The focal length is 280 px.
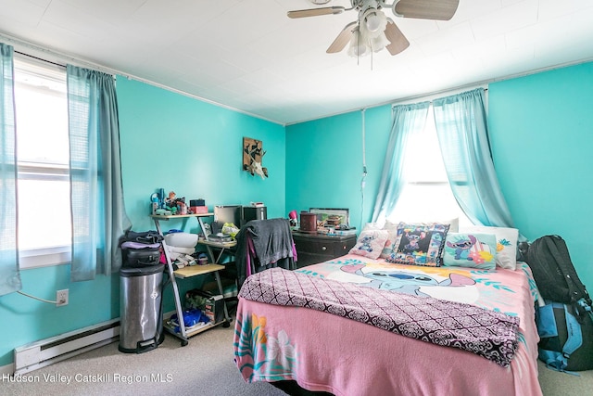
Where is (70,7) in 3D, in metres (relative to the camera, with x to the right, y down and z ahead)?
(-1.41, -1.18, 1.76)

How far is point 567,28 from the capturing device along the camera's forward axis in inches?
77.3

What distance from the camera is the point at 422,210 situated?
3307mm

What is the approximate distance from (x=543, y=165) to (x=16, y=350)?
4.57m

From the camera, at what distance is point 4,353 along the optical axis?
2045 millimetres

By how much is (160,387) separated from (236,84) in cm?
269

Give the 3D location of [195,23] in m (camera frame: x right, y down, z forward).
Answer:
(-0.69, -1.18, 1.92)

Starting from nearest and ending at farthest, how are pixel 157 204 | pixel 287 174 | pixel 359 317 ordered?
pixel 359 317, pixel 157 204, pixel 287 174

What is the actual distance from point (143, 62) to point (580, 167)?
3903 mm

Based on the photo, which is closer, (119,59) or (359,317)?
(359,317)

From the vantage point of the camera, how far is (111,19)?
1.88m

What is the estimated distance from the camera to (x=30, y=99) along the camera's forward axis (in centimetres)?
226

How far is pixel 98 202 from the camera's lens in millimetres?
2471

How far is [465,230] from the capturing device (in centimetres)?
280

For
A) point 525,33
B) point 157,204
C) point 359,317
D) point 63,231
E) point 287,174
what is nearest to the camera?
point 359,317

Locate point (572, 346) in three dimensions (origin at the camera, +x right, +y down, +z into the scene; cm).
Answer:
(203, 109, 208)

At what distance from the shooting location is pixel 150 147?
2883 mm

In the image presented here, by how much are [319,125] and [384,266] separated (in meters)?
2.43

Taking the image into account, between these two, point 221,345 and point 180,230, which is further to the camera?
point 180,230

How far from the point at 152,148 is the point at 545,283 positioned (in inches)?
148

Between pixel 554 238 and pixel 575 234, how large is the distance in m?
0.25

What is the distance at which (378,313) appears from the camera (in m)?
1.29
